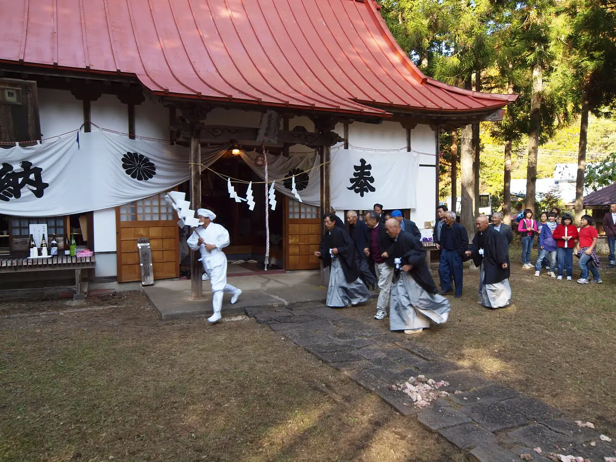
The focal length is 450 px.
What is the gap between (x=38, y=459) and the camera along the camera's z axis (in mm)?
3137

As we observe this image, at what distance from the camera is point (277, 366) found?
4941 mm

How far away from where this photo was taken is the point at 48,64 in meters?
7.18

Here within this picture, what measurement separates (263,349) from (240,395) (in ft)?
4.41

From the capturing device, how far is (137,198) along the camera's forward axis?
28.5ft

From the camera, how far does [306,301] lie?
25.8ft

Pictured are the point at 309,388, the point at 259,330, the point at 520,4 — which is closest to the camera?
the point at 309,388

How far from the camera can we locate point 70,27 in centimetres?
856

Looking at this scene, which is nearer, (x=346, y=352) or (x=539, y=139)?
(x=346, y=352)

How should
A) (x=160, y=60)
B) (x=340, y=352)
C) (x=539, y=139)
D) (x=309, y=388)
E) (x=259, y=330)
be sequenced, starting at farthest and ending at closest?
1. (x=539, y=139)
2. (x=160, y=60)
3. (x=259, y=330)
4. (x=340, y=352)
5. (x=309, y=388)

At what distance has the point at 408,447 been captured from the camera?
3.33 meters

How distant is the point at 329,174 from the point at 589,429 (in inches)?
252

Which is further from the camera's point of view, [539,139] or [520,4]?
[539,139]

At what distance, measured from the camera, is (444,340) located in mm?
5914

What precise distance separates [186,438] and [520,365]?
368 centimetres

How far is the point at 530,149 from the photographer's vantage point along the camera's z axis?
15.8 meters

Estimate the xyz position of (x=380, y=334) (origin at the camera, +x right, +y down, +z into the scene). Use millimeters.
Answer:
(1002, 1419, 6129)

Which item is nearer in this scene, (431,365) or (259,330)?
(431,365)

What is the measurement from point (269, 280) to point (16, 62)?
19.2ft

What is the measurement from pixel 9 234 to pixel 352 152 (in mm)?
7091

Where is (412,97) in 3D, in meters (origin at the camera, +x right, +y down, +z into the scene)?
(2.39, -3.07, 10.23)

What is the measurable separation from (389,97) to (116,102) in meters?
5.63

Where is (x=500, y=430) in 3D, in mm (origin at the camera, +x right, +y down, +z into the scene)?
(1517, 1573, 3508)
